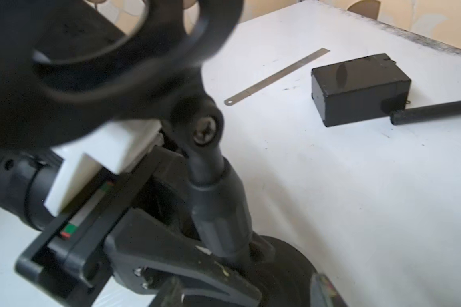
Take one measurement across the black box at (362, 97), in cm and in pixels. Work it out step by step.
Physical size ≈ 7.6 cm
Edges: (354, 59), (367, 119)
Apparent size = √((367 - 354)² + (119 - 59)²) = 61 px
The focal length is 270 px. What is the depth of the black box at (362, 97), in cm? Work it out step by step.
Distance from the camera = focal length · physical size / apparent size = 270 · 7.6 / 61 = 33.6 cm
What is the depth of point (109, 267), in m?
0.128
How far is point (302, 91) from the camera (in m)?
0.408
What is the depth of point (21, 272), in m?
0.109
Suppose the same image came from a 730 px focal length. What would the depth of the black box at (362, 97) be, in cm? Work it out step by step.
Distance from the camera = focal length · physical size / apparent size = 730 · 7.6 / 61 = 91.0 cm
